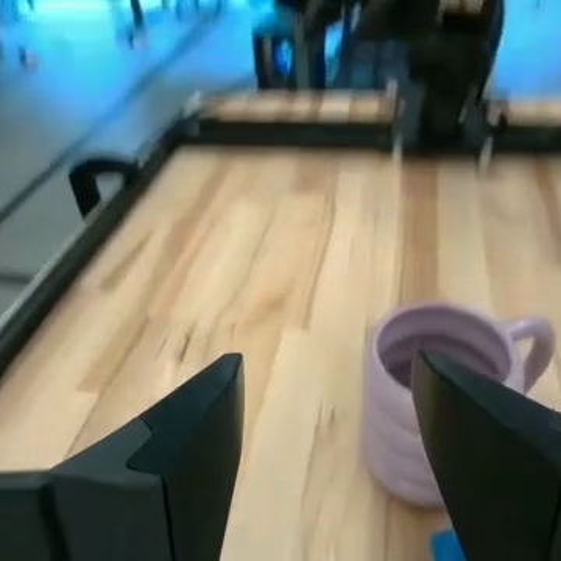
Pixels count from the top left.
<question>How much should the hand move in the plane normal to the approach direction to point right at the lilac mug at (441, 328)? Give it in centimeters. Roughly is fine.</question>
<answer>It's 9 cm right and 7 cm down.</answer>
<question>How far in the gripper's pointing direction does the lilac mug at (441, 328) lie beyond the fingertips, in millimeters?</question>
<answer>Approx. 180 mm.</answer>
